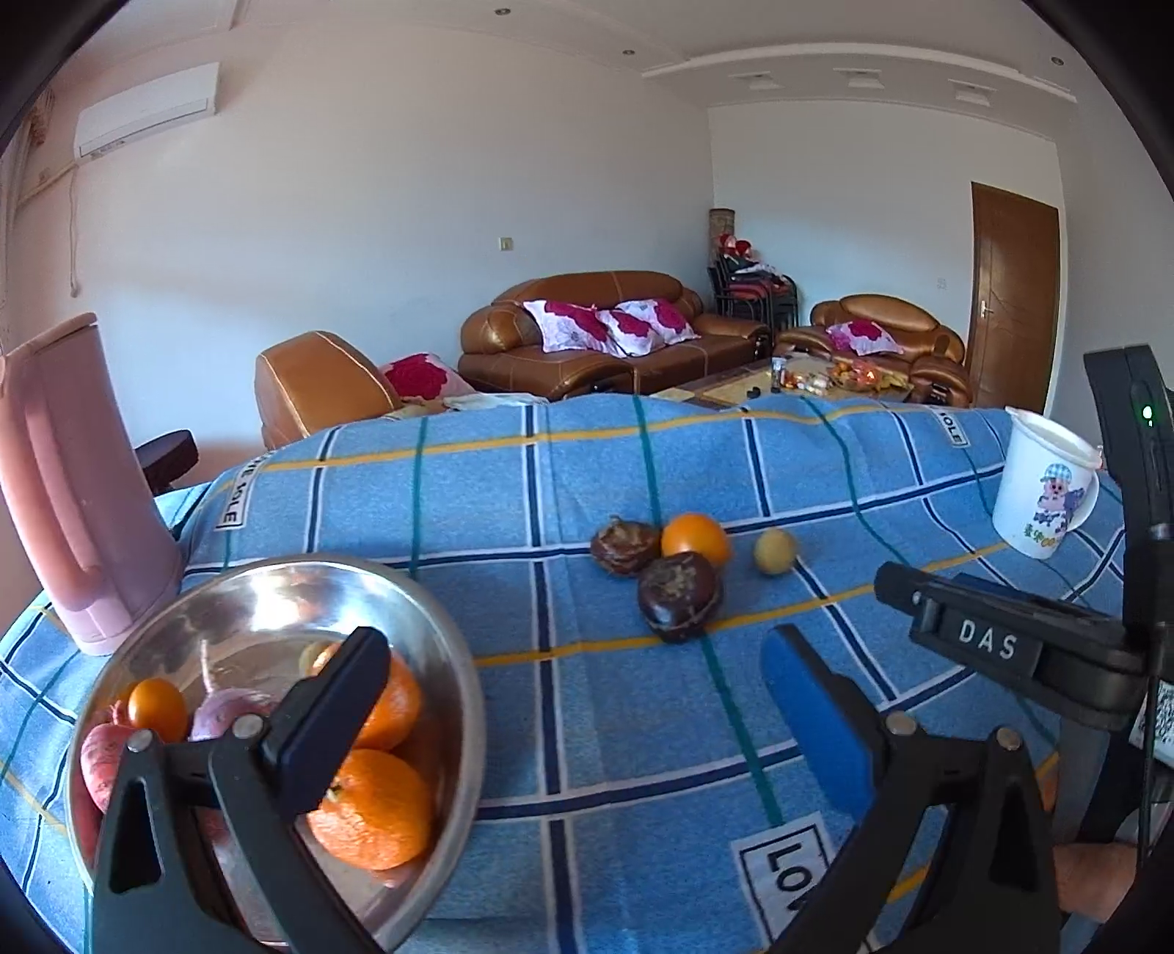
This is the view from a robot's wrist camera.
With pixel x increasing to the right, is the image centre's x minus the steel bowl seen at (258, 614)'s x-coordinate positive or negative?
Positive
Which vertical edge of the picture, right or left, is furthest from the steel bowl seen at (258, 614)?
Right
